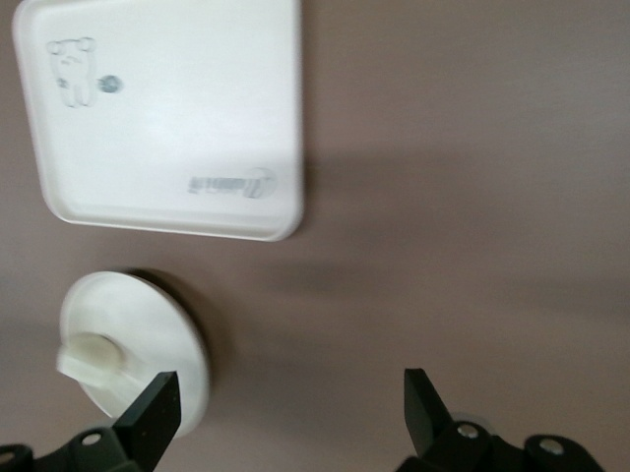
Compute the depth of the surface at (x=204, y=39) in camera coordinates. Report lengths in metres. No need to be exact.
0.32 m.
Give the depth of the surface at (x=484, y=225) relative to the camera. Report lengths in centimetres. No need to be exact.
28 cm.
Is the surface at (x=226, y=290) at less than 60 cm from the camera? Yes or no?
Yes.
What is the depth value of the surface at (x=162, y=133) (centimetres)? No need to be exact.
35 cm.
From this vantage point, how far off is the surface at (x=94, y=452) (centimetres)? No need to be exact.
10 cm.
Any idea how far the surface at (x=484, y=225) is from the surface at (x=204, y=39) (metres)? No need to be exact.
0.27 m.
